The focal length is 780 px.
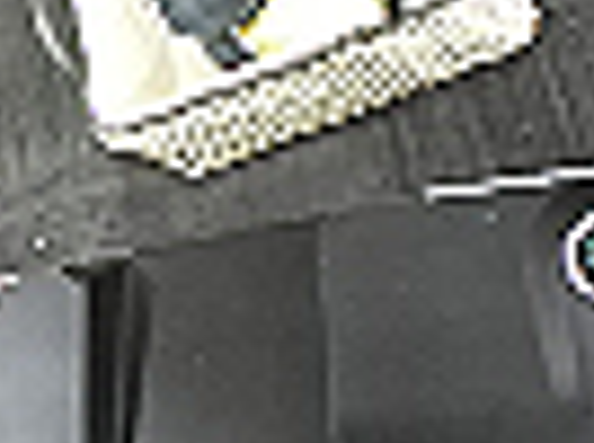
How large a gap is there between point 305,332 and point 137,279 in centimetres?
15.0

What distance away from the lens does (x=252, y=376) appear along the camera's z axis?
22.06 inches

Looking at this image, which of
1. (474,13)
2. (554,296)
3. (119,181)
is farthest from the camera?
(119,181)

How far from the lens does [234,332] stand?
0.574 meters

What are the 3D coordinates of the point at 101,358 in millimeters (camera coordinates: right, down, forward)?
(-149, 105, 586)

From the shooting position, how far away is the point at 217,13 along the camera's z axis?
2.055 feet

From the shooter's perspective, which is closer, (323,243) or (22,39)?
(323,243)

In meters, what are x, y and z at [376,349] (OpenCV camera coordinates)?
(0.047, 0.078, 0.496)

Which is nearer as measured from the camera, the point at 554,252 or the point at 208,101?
the point at 554,252

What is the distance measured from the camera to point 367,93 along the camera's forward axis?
0.742m

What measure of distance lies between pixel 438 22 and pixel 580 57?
0.553ft

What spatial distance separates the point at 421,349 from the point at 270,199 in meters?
0.371

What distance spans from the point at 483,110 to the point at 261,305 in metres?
0.321

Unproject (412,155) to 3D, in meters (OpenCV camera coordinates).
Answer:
(0.110, -0.066, 0.779)

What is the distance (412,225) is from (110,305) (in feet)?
0.816

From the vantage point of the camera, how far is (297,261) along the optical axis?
1.855 ft

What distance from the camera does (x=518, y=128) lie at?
745 millimetres

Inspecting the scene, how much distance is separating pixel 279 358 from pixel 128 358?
126 mm

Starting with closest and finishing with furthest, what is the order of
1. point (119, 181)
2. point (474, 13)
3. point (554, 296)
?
1. point (554, 296)
2. point (474, 13)
3. point (119, 181)

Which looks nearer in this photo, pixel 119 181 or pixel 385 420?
pixel 385 420

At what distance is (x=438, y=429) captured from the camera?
479 millimetres

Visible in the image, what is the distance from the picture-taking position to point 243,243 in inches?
23.05

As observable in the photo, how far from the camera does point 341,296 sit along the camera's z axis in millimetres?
509
